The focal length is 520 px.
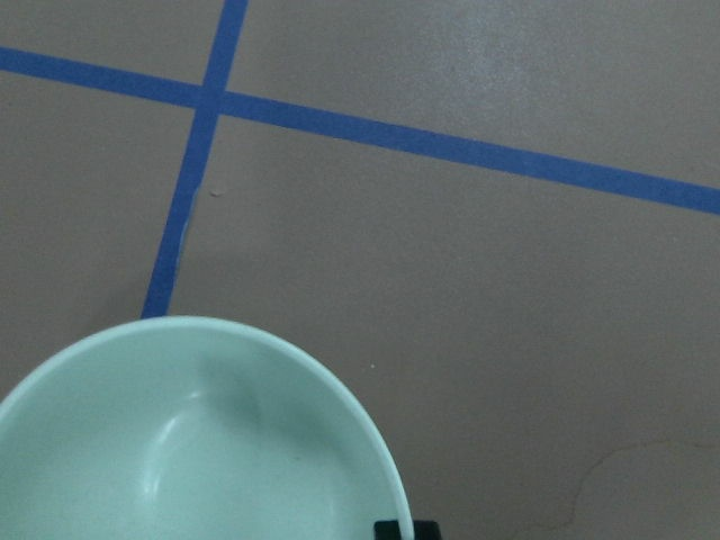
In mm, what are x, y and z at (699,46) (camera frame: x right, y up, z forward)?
(136, 89, 207)

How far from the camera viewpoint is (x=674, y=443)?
0.196m

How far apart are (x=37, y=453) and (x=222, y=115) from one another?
0.138 meters

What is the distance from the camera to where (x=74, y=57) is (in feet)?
0.709

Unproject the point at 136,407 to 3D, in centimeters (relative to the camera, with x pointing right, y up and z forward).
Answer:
(-7.7, -4.8, 17.9)

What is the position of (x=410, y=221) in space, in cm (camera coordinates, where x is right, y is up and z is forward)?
(2.0, 1.9, 20.6)

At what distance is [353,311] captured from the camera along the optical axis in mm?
204

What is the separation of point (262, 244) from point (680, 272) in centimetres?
16.3

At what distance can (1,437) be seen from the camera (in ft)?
0.499

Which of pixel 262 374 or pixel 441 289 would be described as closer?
pixel 262 374

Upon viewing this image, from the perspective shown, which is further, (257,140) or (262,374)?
(257,140)

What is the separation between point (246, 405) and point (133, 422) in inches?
1.53

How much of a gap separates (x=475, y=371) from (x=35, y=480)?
0.153 m

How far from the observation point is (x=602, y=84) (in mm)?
208

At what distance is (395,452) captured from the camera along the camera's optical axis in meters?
0.199

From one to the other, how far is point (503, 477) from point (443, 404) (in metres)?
0.035

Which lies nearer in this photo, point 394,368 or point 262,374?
point 262,374

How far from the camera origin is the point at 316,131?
21.0cm

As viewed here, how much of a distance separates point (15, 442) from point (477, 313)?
16.0 cm

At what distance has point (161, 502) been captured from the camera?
0.608 feet

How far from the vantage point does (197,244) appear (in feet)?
0.682
